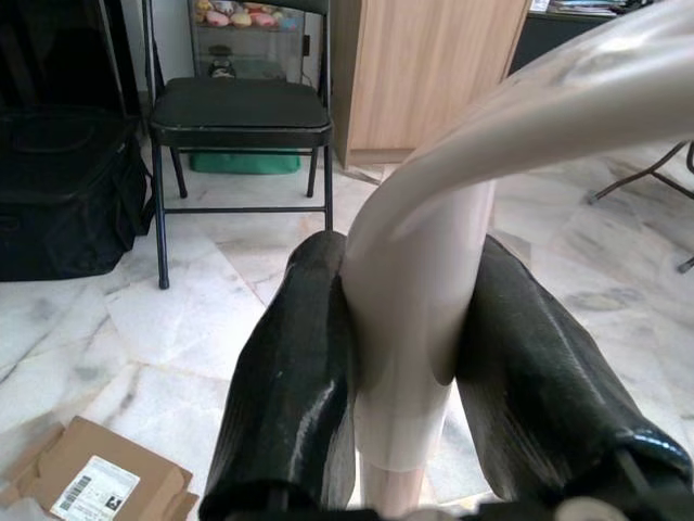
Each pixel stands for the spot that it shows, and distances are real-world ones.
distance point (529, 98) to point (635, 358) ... 1.219 metres
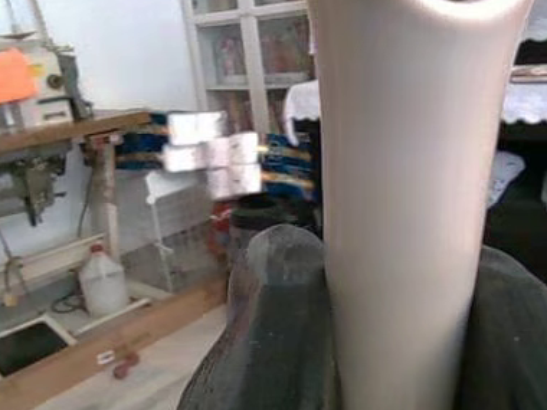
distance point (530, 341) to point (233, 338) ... 0.037 metres
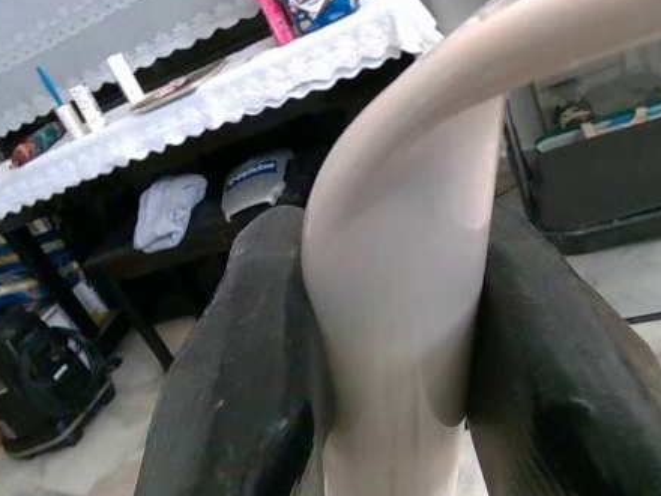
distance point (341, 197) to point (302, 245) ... 0.013 metres
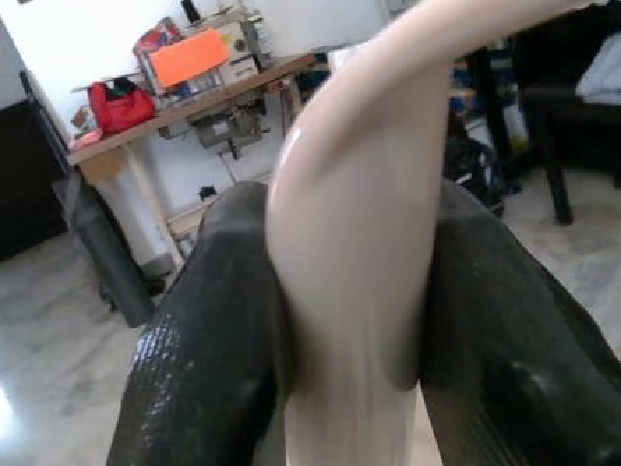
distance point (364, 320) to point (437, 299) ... 0.009 metres
